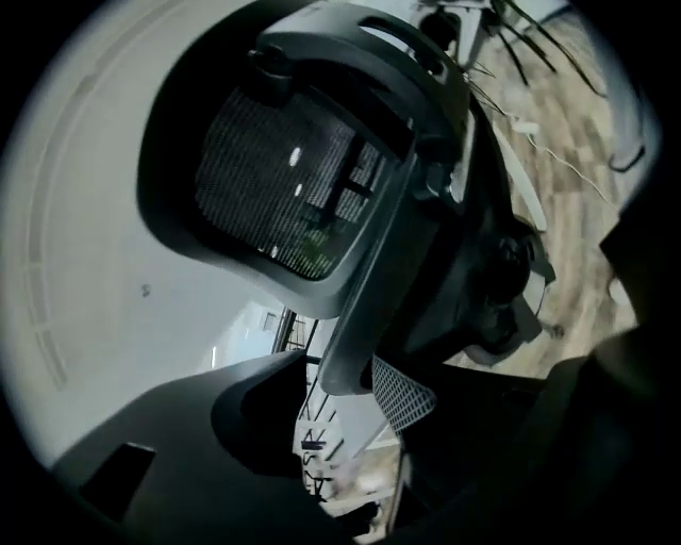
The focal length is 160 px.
the spot at (351, 402) z-depth: 48.1 cm.
the spot at (365, 397) z-depth: 42.9 cm.
the spot at (486, 310) z-depth: 28.5 cm.
the spot at (344, 401) z-depth: 53.1 cm.
the spot at (346, 402) z-depth: 51.3 cm.
the spot at (346, 402) / the spot at (344, 401) distance: 2.2 cm.
